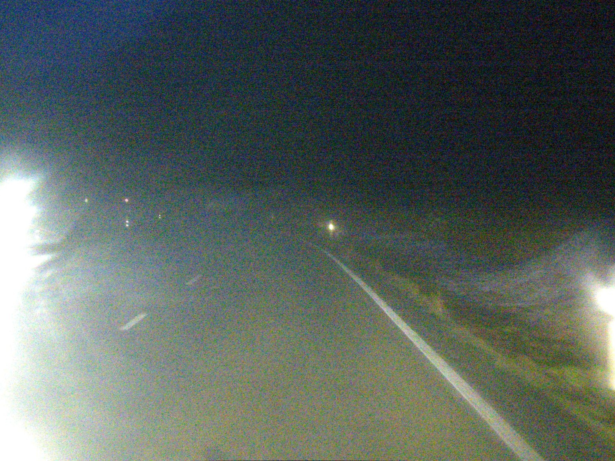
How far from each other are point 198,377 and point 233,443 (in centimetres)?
328

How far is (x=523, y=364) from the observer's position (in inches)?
469

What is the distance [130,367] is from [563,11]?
63.4ft

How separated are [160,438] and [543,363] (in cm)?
455

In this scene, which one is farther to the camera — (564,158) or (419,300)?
(564,158)

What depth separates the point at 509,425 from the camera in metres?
9.58

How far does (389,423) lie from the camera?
9.70 m

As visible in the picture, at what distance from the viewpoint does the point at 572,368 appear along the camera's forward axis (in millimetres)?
12061

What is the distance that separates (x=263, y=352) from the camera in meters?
14.1

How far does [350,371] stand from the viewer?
12612 mm

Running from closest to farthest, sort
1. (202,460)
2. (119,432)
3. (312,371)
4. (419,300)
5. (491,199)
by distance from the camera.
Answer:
(202,460) < (119,432) < (312,371) < (419,300) < (491,199)

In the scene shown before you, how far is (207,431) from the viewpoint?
9.18m

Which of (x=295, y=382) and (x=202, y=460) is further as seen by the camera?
(x=295, y=382)

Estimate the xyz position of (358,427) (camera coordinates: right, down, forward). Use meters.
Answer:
(0.37, 1.40, 9.44)

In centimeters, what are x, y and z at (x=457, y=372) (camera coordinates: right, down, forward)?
(143, 133, 1249)

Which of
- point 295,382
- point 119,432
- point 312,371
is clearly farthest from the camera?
point 312,371

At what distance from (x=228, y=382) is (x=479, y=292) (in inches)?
514

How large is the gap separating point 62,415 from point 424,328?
7.79 metres

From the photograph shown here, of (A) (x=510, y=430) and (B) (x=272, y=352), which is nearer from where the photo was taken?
(A) (x=510, y=430)

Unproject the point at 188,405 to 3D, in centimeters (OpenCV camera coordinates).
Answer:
(-95, 139, 1052)

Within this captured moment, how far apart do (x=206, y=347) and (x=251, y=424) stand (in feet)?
17.5

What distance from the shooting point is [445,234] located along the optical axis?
178ft

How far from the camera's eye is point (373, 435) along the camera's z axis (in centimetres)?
896
